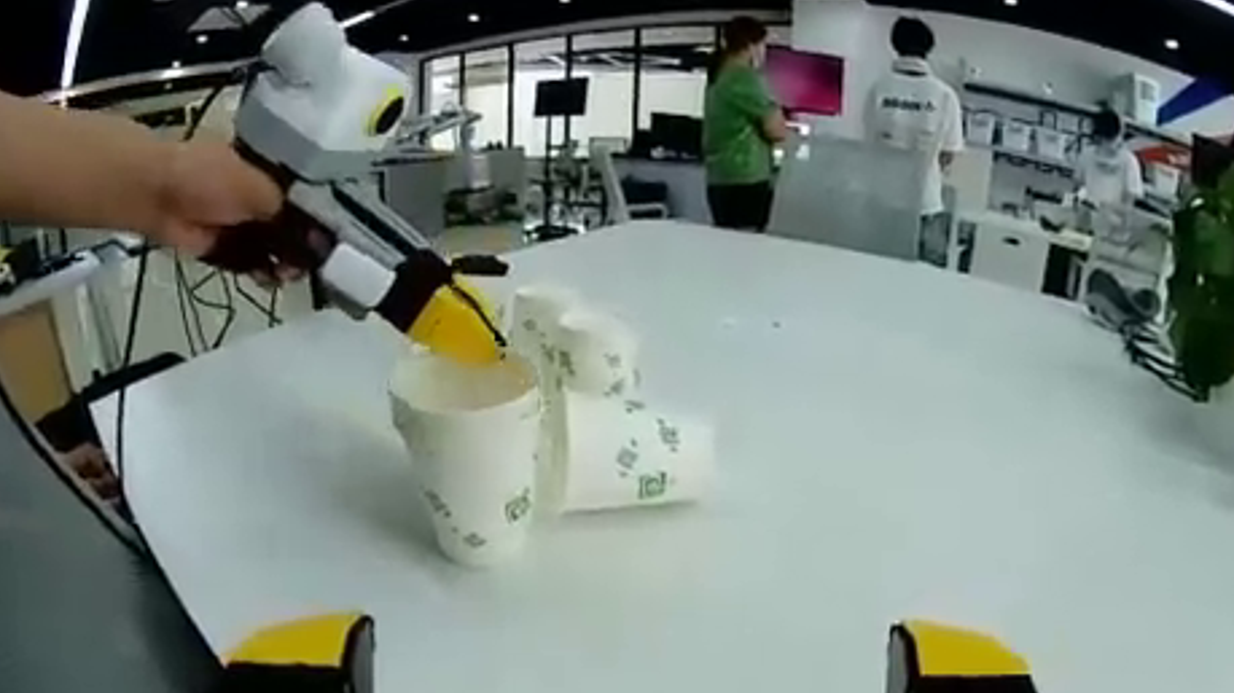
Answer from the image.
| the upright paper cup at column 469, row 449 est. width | 6 centimetres |
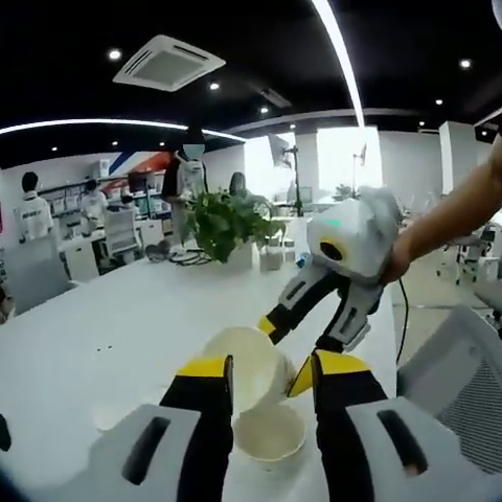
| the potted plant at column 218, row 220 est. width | 28 centimetres |
